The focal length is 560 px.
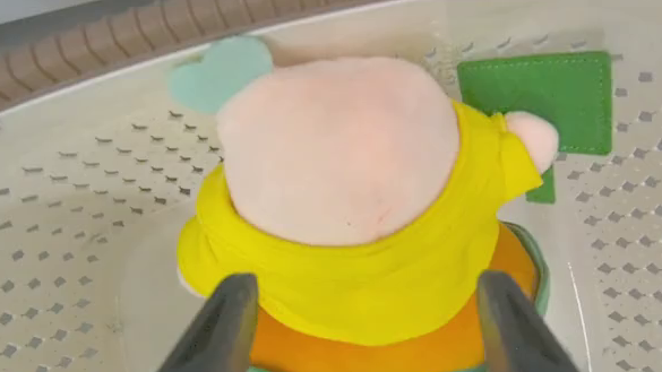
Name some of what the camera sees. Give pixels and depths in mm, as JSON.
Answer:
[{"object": "plush toy", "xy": [352, 190], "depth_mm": 166}, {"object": "cream brown-rimmed basket", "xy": [0, 313], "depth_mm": 222}]

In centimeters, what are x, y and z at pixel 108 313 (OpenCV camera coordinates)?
(-11.3, 6.5, 28.4)

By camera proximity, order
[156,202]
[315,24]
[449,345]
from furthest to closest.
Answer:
[156,202], [449,345], [315,24]

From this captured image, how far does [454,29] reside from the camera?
0.560ft

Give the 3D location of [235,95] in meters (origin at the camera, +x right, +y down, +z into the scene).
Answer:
(-0.028, -0.026, 0.170)

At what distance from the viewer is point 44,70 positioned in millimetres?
158

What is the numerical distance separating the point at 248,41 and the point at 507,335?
11.2 cm

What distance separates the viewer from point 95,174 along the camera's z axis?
8.68 inches

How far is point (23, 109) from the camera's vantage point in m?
0.165

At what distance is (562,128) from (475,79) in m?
0.036

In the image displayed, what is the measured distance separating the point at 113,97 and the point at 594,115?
15.6cm

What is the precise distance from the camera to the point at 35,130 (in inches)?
6.93

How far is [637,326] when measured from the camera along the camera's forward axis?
239mm

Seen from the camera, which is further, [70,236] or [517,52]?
[70,236]

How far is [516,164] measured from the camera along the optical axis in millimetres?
186

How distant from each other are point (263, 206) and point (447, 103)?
0.219 ft

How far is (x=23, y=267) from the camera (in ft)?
0.758

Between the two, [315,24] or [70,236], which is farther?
[70,236]
